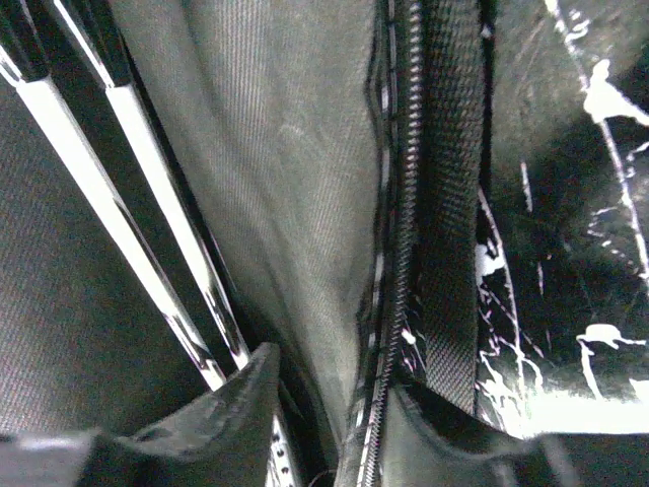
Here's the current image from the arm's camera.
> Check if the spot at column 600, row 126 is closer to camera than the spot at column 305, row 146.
Yep
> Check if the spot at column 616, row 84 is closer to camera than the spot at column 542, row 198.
Yep
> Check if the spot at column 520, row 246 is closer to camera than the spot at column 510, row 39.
Nope
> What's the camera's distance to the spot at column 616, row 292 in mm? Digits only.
80
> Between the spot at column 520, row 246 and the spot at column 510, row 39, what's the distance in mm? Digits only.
45
